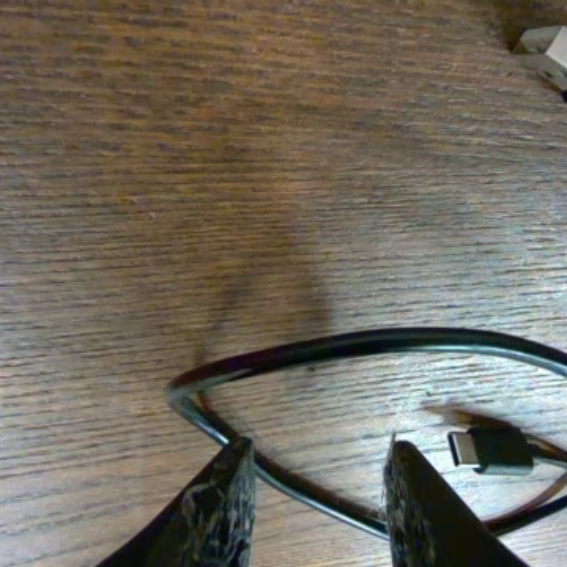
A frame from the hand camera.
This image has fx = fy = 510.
Operator question: is the smaller plug at pixel (490, 449) on the right of the gripper? Return a boolean.
Answer:
true
Along the line the hand is pointing, how far ahead of the fingertips does the smaller plug at pixel (490, 449) lie?
Answer:
about 2.2 cm
